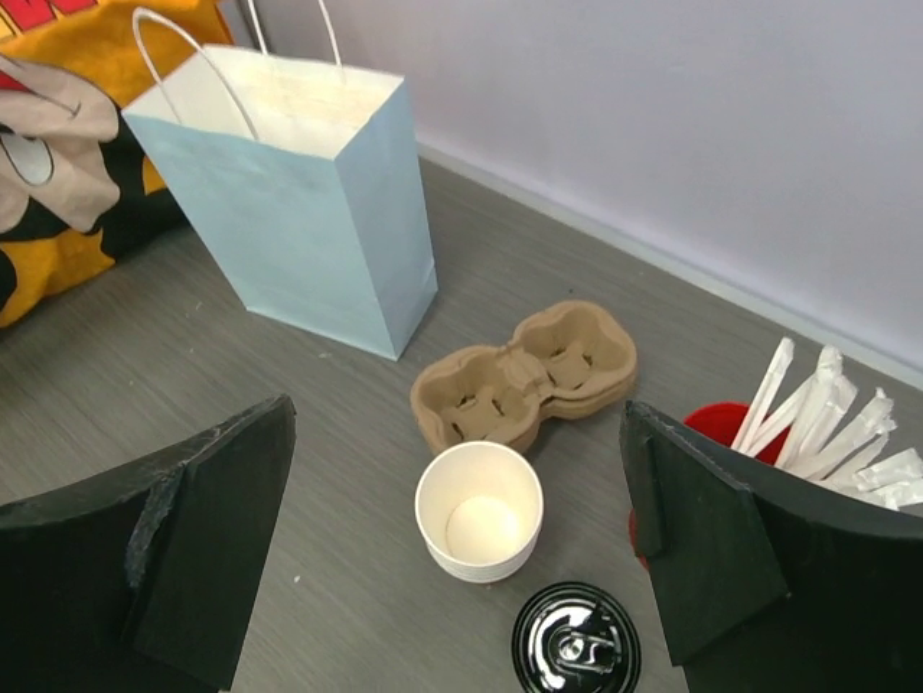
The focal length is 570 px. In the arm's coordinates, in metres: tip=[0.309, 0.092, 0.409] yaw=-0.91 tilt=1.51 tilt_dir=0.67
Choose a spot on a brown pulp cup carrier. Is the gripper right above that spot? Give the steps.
Brown pulp cup carrier: pixel (568, 361)
Where the gripper would land: (487, 647)
Gap right in the picture ≈ 0.089 m
Gap up in the picture ≈ 0.260 m
Picture right, in the arm's axes = (cos(yaw), sin(yaw)) = (cos(-0.91), sin(-0.91)) = (0.614, -0.790)
Picture up, in the arm's axes = (-sin(yaw), cos(yaw)) = (0.790, 0.614)
Move = gap right × picture right + gap up × picture up = 0.089 × (0.614, -0.790) + 0.260 × (0.790, 0.614) = (0.260, 0.089) m
Target = tip + move = (0.309, 0.092) + (0.260, 0.089) = (0.569, 0.181) m
Length of the move = √(0.260² + 0.089²) = 0.275 m
Lined up (within 0.02 m)? 0.275 ≥ 0.02, so no
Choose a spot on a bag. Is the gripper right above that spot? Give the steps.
Bag: pixel (286, 158)
Where the gripper would land: (487, 647)
Gap right in the picture ≈ -0.142 m
Gap up in the picture ≈ 0.294 m
Picture right, in the arm's axes = (cos(yaw), sin(yaw)) = (cos(-0.91), sin(-0.91)) = (0.614, -0.790)
Picture up, in the arm's axes = (-sin(yaw), cos(yaw)) = (0.790, 0.614)
Move = gap right × picture right + gap up × picture up = -0.142 × (0.614, -0.790) + 0.294 × (0.790, 0.614) = (0.145, 0.293) m
Target = tip + move = (0.309, 0.092) + (0.145, 0.293) = (0.454, 0.385) m
Length of the move = √(0.145² + 0.293²) = 0.327 m
Lined up (within 0.02 m)? 0.327 ≥ 0.02, so no
